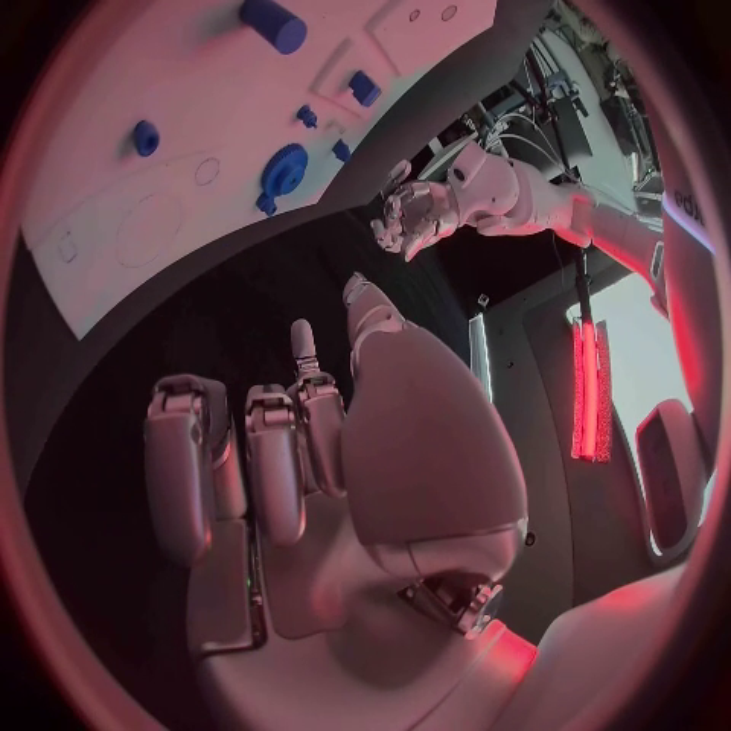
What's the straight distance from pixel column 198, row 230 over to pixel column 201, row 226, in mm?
6 millimetres
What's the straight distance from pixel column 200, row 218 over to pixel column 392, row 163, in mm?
526 millimetres
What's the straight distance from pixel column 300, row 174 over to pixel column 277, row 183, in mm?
30 millimetres
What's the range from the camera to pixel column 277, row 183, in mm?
192 millimetres
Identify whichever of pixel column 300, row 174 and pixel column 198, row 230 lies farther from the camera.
pixel column 300, row 174
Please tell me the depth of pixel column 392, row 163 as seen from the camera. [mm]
468 millimetres
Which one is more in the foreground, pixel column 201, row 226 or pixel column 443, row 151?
pixel column 201, row 226
